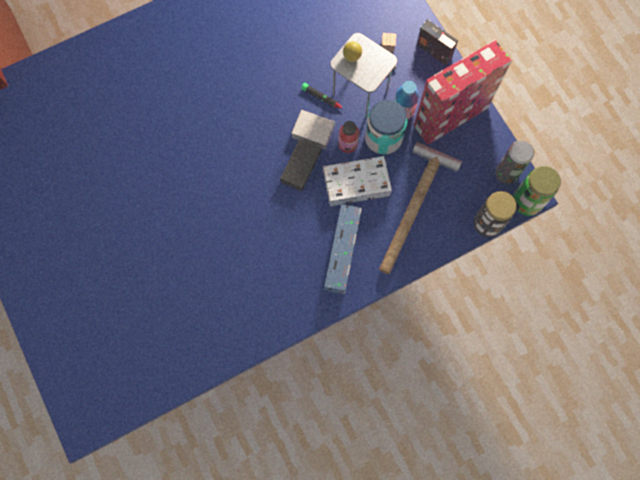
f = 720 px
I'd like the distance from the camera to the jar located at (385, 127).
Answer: 1.55 metres from the camera.
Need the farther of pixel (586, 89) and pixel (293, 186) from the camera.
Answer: I think pixel (586, 89).
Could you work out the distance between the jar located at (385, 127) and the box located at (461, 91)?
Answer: Roughly 0.18 metres in a straight line.
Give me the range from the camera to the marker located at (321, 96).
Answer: It's roughly 1.68 metres from the lens.
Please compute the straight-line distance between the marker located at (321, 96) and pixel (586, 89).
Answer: About 1.19 metres apart.
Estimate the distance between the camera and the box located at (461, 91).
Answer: Close to 1.46 metres.
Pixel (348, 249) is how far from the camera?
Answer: 1.55 metres, roughly.
